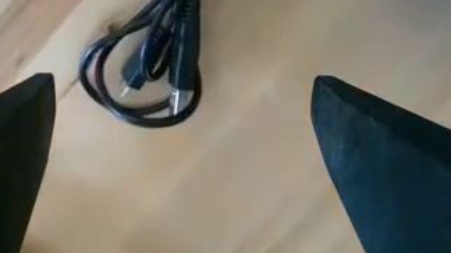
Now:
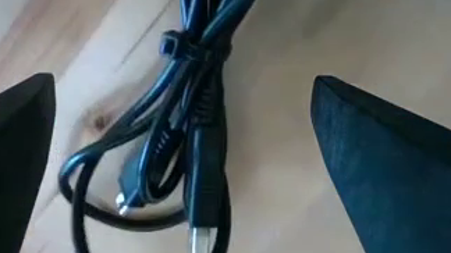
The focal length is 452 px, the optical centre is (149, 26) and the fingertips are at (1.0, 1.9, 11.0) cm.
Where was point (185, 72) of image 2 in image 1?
out of view
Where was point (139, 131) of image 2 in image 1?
[143, 24]
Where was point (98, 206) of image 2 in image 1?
[108, 90]
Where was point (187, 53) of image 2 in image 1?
out of view
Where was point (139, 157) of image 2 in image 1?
[141, 48]
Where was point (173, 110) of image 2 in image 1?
[166, 13]
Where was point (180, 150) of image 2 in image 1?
[170, 43]
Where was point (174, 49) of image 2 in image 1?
out of view
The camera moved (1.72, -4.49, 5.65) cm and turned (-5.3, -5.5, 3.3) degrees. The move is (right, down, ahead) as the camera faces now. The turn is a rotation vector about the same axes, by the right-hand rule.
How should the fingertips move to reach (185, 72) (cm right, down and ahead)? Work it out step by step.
Match in image 1: out of view, so can't triangulate
Depth: about 11.8 cm
Right of the camera = (x - centre x) * depth / focal length = (185 - 149) * 11.8 / 452 = 0.9 cm
Down from the camera = (y - centre y) * depth / focal length = (72 - 26) * 11.8 / 452 = 1.2 cm
Offset = (right, down, depth) - fingertips = (0.9, 1.2, 11.8) - (1.0, 1.9, 11.0) = (-0.1, -0.7, 0.8) cm
Between the fingers? maybe
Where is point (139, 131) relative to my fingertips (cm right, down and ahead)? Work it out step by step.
Match in image 1: (143, 24)
Lens distortion: small
With the camera's turn undone = (143, 24) rotated by (5.3, 5.5, -3.3) degrees = (185, -19)
Disparity in y = -19 - 131 = -150 px
Pixels from centre = -19 - 26 = -45 px
Depth = (focal length * move down - pixels from centre * move ahead) / disparity = (452 * (-4.49) - (-45) * 5.65) / (-150) = (-2029.48 - (-254.25)) / (-150) = -1775.23 / (-150) = 11.8 cm
Right of the camera = (x - centre x) * depth / focal length = (139 - 149) * 11.8 / 452 = -0.3 cm
Down from the camera = (y - centre y) * depth / focal length = (131 - 26) * 11.8 / 452 = 2.7 cm
Offset = (right, down, depth) - fingertips = (-0.3, 2.7, 11.8) - (1.0, 1.9, 11.0) = (-1.3, 0.8, 0.8) cm
Between the fingers? maybe
